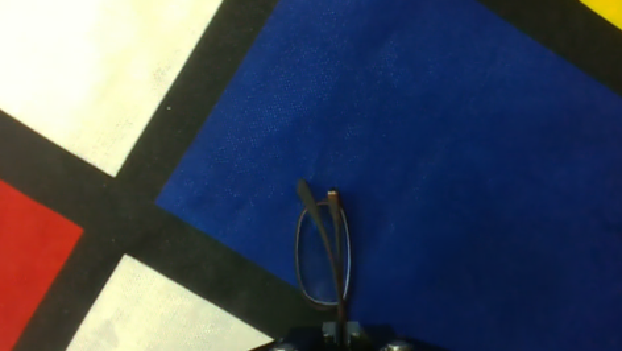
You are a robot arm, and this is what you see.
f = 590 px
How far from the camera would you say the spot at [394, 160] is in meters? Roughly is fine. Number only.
0.27
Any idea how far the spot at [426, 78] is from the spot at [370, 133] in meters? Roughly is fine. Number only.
0.04
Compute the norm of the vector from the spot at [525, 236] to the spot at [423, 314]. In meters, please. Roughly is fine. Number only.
0.06
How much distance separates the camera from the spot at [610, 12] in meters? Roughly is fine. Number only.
0.27
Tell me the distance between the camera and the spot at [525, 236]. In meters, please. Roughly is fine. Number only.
0.28
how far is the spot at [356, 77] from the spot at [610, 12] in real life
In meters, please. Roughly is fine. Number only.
0.12
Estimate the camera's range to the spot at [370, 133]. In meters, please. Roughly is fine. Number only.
0.27
